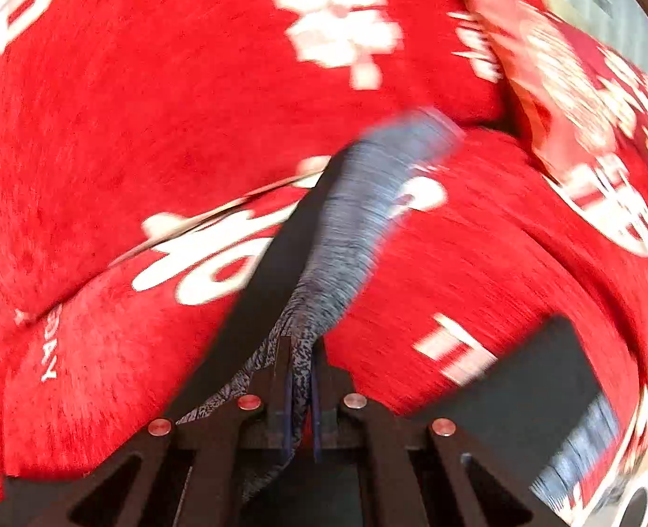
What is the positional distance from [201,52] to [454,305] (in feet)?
1.08

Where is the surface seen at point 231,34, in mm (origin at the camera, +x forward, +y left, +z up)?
(216, 87, 235)

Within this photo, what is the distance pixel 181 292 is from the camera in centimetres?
26.0

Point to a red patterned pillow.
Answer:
(588, 107)

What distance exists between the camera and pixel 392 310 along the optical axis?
0.22 meters

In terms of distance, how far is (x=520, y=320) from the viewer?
0.654 ft

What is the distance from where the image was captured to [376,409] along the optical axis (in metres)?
0.07

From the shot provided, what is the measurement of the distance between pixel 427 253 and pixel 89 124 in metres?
0.35

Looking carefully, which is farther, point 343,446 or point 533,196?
point 533,196

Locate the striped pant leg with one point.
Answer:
(353, 215)

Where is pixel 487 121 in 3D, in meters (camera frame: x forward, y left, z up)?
(0.429, -0.309, 0.263)

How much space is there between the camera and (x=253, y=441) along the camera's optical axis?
66 millimetres

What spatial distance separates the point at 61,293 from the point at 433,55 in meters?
0.63

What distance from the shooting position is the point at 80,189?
210mm

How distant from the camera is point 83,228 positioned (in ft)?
0.76

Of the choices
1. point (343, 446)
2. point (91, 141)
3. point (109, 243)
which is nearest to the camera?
point (343, 446)

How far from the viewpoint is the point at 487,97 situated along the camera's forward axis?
395mm

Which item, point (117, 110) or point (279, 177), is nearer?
point (117, 110)

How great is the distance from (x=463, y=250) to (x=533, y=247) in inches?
3.88
